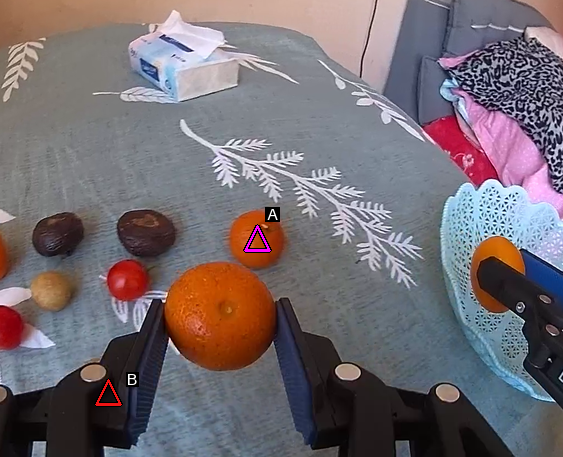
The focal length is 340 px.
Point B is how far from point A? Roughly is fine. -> 6 inches
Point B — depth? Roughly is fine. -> 3 inches
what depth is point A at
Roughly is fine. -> 9 inches
